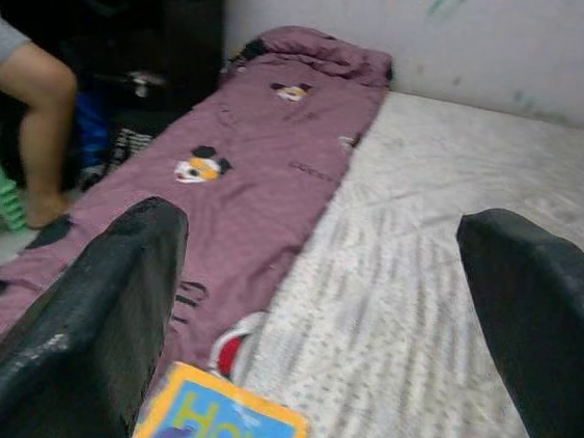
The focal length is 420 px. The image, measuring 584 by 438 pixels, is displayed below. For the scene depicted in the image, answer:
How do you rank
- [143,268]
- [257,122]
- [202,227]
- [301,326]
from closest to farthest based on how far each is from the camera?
[143,268]
[301,326]
[202,227]
[257,122]

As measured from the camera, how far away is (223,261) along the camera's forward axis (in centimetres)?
61.6

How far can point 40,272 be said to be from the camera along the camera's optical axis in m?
0.565

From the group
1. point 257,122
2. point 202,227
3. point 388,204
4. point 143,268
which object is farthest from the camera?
point 257,122

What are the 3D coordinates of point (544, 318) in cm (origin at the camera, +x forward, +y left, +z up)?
(7.0, -4.2, -1.6)

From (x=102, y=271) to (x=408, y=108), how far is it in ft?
4.117

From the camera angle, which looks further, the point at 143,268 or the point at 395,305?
the point at 395,305

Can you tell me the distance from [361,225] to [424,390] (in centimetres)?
31.1

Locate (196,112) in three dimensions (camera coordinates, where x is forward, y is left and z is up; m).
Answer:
(1.008, 0.230, 0.256)

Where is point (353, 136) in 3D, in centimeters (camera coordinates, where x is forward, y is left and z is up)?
(97.6, -14.2, 19.2)

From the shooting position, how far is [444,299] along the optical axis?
62.6cm

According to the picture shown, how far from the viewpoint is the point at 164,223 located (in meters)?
0.085

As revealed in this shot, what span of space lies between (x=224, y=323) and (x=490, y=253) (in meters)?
0.469

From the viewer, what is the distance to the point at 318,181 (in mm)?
821

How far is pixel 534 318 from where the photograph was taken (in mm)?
73

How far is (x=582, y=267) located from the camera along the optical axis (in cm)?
6.9

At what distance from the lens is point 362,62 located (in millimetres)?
1232

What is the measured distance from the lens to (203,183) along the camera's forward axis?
0.789m

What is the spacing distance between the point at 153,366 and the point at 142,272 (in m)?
0.024

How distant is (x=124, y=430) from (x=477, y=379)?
0.543 m

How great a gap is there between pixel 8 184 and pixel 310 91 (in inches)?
33.17

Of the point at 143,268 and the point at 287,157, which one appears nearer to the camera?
the point at 143,268

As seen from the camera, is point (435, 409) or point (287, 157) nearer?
point (435, 409)
